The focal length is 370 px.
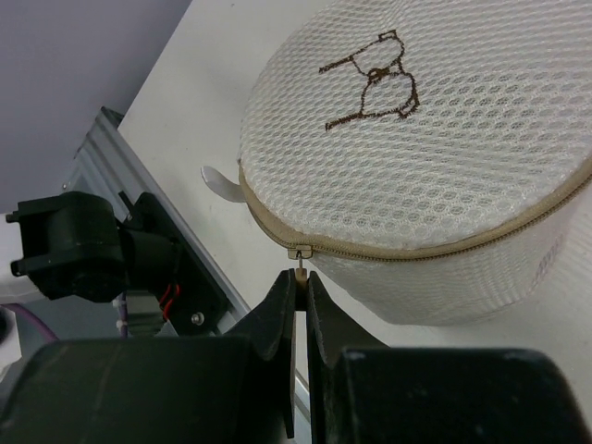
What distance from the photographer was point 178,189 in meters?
0.44

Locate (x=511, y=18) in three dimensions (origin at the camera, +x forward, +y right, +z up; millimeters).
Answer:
(133, 77, 78)

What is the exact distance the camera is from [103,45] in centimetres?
49.5

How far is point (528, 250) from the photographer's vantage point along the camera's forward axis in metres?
0.13

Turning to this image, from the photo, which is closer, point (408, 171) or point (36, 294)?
point (408, 171)

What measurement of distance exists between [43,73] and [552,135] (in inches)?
22.94

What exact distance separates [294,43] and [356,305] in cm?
20.2

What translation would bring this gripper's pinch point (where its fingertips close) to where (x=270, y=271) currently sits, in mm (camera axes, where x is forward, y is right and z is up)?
(202, -30, -24)

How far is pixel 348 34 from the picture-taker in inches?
6.63

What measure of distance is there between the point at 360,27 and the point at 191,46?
0.37 m

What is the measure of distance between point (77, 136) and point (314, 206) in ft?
1.85

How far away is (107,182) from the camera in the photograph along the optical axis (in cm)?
51.1

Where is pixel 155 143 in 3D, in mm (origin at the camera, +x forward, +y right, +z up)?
(477, -195, 111)

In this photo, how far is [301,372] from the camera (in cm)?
11.3

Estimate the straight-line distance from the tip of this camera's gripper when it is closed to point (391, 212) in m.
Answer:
0.05

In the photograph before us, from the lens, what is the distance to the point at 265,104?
0.17 m

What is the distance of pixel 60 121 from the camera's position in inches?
20.64

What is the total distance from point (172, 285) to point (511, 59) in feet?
1.20

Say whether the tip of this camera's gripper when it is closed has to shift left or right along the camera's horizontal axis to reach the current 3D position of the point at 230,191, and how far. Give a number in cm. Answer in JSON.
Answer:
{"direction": "left", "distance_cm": 3.1}

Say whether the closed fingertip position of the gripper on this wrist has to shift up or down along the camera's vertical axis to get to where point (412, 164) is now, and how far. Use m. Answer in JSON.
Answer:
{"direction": "up", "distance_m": 0.040}

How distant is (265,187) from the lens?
0.15 m

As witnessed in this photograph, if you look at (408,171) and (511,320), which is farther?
(511,320)

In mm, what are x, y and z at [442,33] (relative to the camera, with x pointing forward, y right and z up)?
(144, 55, 77)

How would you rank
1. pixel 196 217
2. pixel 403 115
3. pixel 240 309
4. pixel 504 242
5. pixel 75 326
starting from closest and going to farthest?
pixel 504 242 → pixel 403 115 → pixel 240 309 → pixel 196 217 → pixel 75 326

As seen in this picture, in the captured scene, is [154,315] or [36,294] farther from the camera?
[154,315]

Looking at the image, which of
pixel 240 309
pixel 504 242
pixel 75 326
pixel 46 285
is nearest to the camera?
pixel 504 242

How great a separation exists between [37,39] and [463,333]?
57.4 cm
